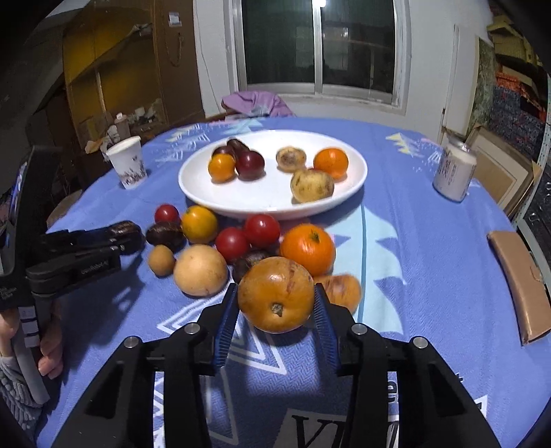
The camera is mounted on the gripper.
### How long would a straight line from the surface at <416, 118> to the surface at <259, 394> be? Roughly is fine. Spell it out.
One thousand five hundred forty-eight millimetres.

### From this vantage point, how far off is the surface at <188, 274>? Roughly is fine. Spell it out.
One hundred fifty-two millimetres.

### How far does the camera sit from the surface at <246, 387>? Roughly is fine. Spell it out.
One hundred thirteen millimetres.

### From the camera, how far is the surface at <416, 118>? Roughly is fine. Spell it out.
One thousand three millimetres.

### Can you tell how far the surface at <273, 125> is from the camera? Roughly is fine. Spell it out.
Four hundred ninety-seven millimetres.

